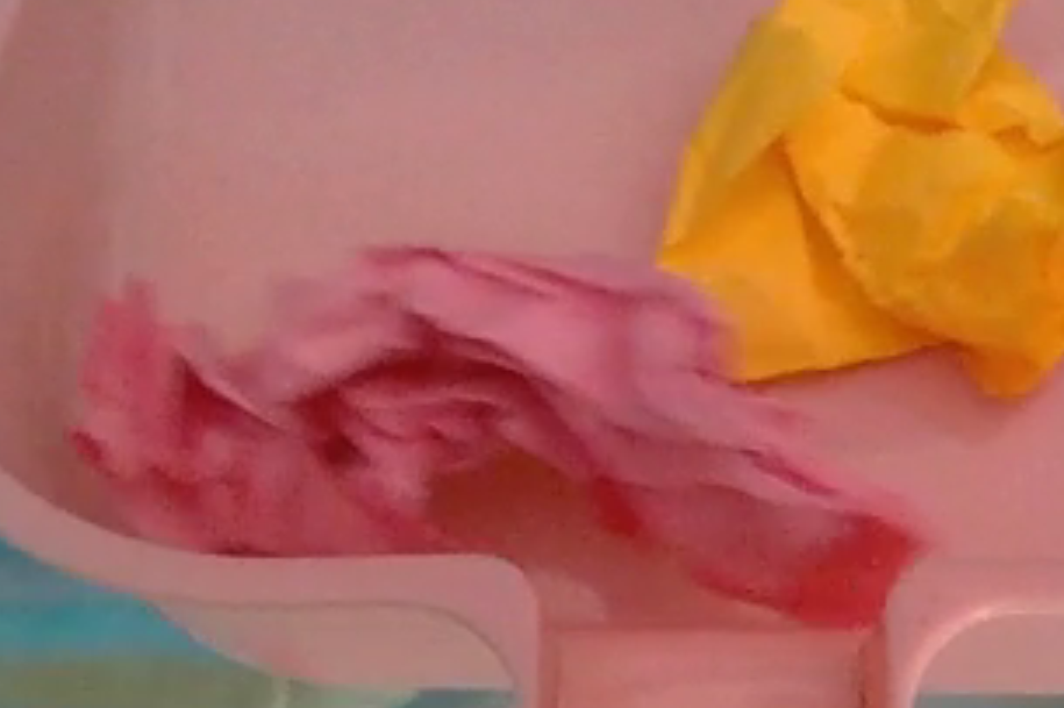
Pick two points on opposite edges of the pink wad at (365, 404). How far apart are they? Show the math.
Real span ≈ 7.1 cm
Opposite edges: (86, 371), (789, 455)
Span in pixels = sqrt((789 - 86)^2 + (455 - 371)^2) = 708 px
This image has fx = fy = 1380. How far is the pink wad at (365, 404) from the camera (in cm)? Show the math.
Depth = focal length * real span / span in pixels = 1380 * 7.1 / 708 = 13.8 cm
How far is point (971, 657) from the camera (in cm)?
10.6
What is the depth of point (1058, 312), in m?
0.140
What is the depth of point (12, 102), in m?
0.127
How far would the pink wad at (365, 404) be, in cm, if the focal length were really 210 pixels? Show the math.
Depth = focal length * real span / span in pixels = 210 * 7.1 / 708 = 2.1 cm
